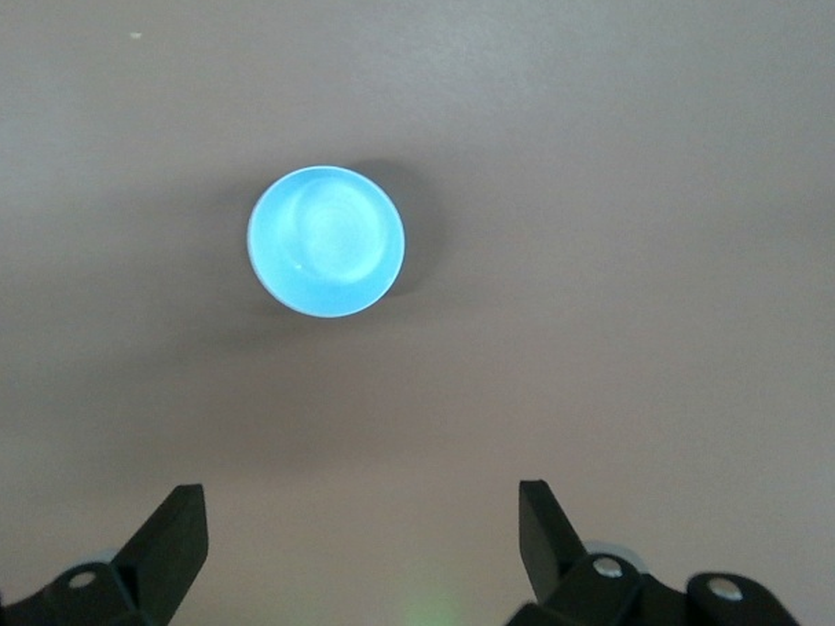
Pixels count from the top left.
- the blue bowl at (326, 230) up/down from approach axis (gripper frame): 8.3 cm up
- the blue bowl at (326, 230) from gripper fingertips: 31.9 cm
